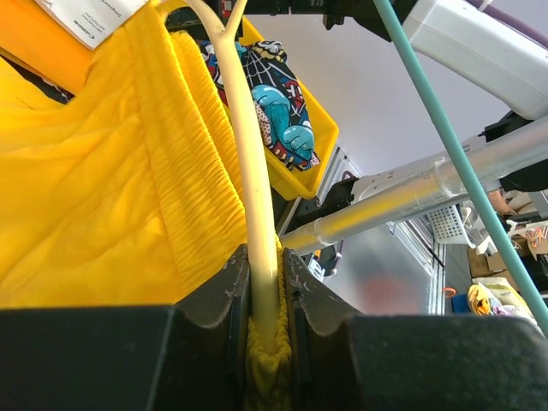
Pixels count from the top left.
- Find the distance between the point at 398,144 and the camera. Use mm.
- 797 millimetres
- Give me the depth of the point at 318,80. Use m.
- 0.756 metres
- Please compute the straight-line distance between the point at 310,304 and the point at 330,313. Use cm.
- 0.9 centimetres
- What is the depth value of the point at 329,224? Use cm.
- 26.0 centimetres
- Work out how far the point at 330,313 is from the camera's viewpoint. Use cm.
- 7.4 centimetres
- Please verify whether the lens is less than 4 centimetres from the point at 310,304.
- nope
